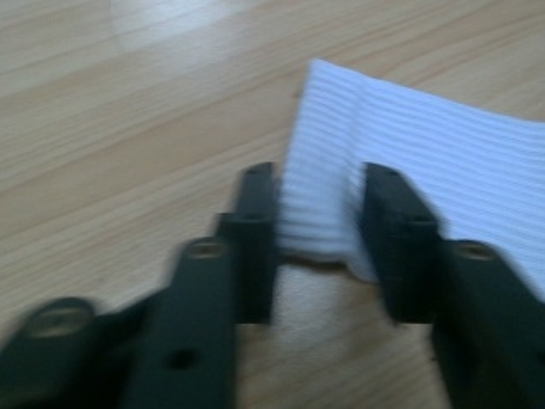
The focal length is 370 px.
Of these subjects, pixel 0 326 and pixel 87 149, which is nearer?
pixel 0 326

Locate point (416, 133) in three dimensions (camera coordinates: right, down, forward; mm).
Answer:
(48, -24, 121)

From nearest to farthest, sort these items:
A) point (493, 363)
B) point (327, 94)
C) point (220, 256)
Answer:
1. point (493, 363)
2. point (220, 256)
3. point (327, 94)

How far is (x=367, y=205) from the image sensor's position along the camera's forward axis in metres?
0.091

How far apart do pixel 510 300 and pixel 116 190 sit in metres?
0.107

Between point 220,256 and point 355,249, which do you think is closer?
point 220,256

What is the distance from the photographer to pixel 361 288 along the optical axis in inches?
4.12

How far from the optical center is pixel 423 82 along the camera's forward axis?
0.445 feet

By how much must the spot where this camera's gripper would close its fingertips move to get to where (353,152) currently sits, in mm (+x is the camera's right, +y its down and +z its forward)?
(13, -11, 1)

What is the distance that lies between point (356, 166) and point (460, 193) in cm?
3.6

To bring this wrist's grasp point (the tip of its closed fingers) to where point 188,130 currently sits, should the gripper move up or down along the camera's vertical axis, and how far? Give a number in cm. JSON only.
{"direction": "up", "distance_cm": 2.0}

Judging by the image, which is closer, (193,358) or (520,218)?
(193,358)

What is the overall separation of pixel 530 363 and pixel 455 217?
0.058m

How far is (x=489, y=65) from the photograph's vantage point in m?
0.140

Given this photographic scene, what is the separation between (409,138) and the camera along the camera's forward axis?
0.117 m

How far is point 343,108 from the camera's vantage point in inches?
4.54

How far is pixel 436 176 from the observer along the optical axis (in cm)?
11.1

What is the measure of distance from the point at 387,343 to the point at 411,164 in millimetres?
52

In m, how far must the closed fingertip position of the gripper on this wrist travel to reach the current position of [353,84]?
0.041

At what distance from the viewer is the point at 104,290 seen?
0.105 meters

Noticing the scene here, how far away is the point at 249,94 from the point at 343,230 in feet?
0.213

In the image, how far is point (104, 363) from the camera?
0.062 meters

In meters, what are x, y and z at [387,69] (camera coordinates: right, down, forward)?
(0.044, -0.052, 0.138)

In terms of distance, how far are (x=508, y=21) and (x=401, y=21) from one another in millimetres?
47

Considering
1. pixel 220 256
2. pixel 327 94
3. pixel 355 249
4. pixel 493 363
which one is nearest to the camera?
pixel 493 363

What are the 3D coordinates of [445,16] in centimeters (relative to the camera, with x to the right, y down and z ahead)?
(7.2, -7.9, 15.0)

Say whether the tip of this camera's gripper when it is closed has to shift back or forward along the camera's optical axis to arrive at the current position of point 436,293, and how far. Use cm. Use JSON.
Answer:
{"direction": "back", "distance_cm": 3.3}
